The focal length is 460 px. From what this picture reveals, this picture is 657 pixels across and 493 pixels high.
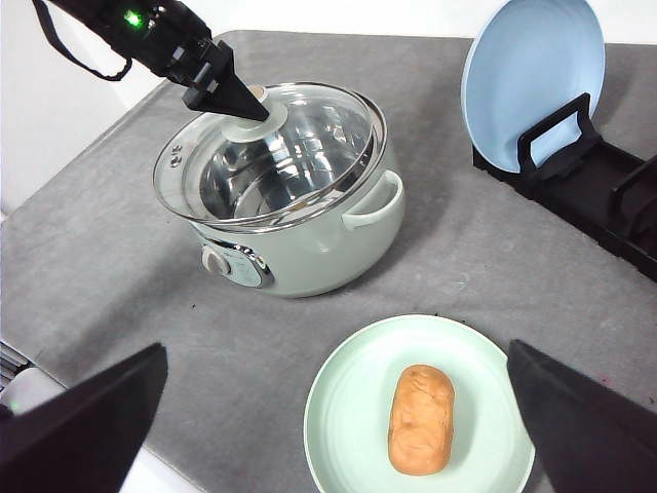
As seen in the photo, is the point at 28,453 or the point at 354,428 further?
the point at 354,428

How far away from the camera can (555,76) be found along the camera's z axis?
1.817 ft

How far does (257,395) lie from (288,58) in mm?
695

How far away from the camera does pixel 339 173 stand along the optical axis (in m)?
0.59

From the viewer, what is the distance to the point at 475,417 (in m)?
0.41

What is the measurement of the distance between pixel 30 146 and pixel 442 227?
4.504 feet

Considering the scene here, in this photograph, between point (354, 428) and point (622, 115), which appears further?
point (622, 115)

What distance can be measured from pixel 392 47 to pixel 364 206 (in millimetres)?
521

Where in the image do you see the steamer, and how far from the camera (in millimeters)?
(308,240), 455 millimeters

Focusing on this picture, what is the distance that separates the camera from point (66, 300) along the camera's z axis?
0.65 m

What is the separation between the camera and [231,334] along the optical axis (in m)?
0.54

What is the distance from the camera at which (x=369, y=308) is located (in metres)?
0.52

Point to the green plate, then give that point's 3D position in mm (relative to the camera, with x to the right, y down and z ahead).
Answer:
[339, 410], at (1, 158, 445)

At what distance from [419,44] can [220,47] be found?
19.93 inches

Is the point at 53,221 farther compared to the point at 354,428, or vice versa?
the point at 53,221

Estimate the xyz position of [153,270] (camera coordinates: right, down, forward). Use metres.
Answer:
(-0.255, 0.035, 0.645)

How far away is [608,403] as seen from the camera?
0.09 meters

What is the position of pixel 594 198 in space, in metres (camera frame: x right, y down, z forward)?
(0.288, -0.052, 0.524)

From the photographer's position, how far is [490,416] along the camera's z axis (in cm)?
41.0
